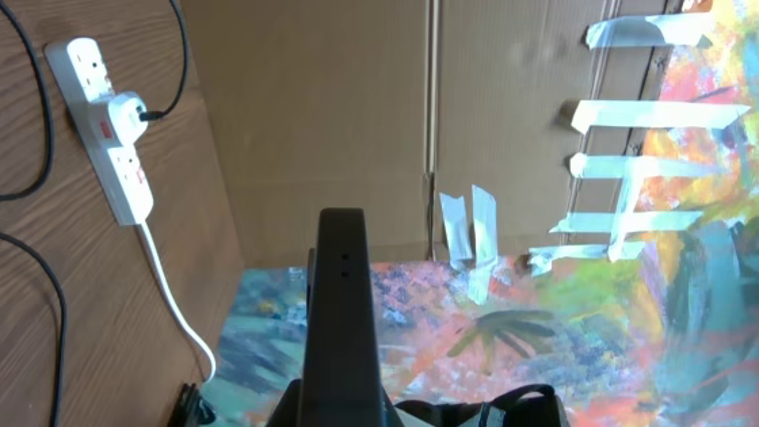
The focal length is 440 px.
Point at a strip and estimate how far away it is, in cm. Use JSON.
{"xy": [649, 31], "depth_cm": 77.1}
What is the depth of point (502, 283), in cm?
109.9
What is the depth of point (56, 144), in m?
0.432
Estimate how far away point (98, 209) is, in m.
0.495
